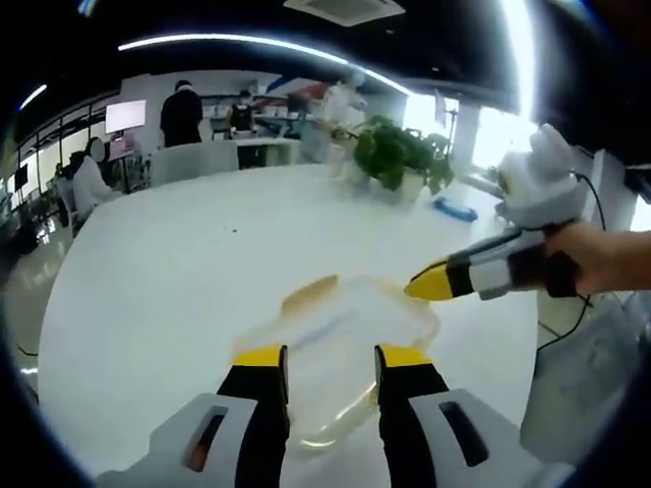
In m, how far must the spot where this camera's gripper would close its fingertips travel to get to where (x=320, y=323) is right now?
0.13

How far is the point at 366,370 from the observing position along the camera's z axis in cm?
19.8

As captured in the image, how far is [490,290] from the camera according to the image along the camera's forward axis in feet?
0.43

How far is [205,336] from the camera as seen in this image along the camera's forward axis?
203 mm

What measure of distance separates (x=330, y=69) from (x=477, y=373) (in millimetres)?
5877

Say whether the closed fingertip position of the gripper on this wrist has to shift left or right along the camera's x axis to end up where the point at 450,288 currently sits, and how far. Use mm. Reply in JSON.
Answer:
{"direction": "right", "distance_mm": 98}

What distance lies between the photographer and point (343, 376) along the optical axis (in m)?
0.19

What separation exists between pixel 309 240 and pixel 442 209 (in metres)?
0.54

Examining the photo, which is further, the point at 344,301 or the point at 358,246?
the point at 358,246

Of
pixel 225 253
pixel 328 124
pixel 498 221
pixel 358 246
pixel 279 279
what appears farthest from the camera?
pixel 328 124

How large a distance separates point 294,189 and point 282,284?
47.4cm

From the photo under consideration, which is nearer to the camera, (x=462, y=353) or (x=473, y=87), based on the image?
(x=462, y=353)

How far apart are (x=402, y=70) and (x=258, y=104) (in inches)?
136.22

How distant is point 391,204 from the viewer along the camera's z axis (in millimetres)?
679

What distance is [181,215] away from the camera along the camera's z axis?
455 millimetres

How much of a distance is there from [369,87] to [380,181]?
5361 mm

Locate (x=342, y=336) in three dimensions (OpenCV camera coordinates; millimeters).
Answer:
(13, 106, 236)

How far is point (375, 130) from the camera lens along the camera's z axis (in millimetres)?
616

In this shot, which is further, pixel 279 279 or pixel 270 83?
pixel 270 83

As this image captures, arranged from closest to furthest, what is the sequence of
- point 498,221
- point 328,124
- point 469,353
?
point 469,353
point 498,221
point 328,124

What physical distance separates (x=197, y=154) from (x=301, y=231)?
709 mm

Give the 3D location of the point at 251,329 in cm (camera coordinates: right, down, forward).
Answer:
(-9.3, 9.9, 22.5)

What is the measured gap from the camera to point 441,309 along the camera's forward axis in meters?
0.28

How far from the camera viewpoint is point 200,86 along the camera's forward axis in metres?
2.74

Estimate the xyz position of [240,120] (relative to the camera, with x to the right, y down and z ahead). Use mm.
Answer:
(-1582, -2167, 3049)

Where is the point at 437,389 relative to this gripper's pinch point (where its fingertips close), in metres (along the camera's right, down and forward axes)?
(0.040, 0.001, -0.068)

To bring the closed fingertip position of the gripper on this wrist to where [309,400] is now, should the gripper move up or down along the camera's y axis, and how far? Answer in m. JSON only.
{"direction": "down", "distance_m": 0.096}
